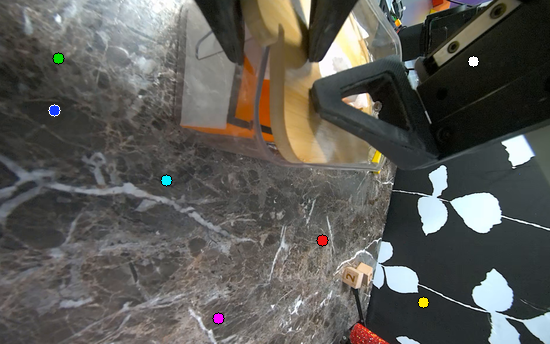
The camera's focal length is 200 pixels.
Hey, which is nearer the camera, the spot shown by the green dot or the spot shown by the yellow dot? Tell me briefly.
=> That's the spot shown by the green dot.
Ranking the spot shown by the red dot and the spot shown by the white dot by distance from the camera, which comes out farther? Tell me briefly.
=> The spot shown by the red dot, by depth.
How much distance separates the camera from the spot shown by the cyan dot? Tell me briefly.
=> 163 mm from the camera.
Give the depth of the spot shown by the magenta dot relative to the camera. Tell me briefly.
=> About 218 mm.
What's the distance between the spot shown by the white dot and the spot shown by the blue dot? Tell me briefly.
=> Looks like 231 mm.
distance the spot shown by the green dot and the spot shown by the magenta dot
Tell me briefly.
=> Best guess: 241 mm.
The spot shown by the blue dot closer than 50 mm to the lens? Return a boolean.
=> False
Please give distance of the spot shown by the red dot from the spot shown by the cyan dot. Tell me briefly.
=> I get 275 mm.
